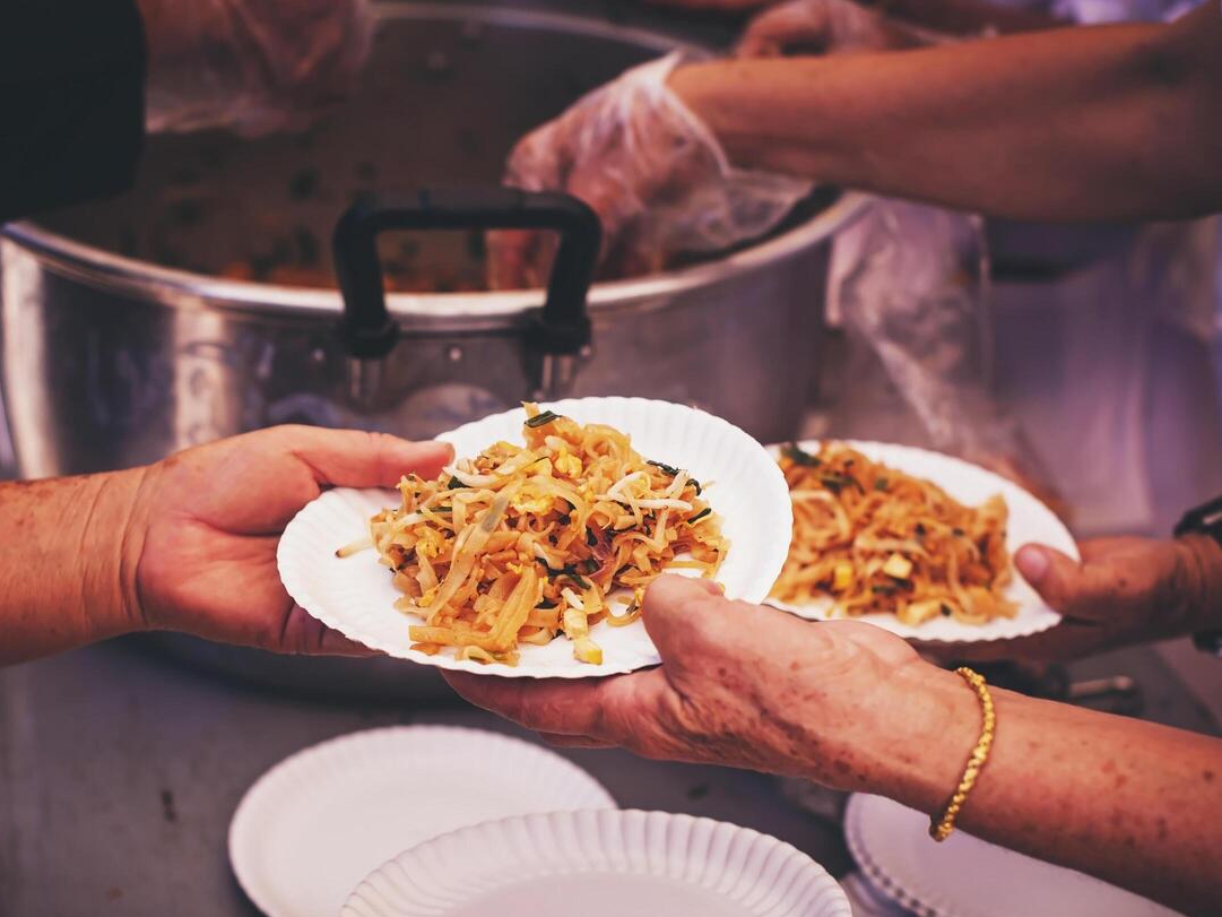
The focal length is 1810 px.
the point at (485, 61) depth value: 1.369 m
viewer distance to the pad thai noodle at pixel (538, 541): 0.819 m
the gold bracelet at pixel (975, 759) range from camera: 0.738 m
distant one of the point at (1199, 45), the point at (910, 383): the point at (910, 383)
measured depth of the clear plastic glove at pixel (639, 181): 1.060 m
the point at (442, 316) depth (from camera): 0.926 m
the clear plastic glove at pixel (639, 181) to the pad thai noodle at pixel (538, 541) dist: 0.327 m
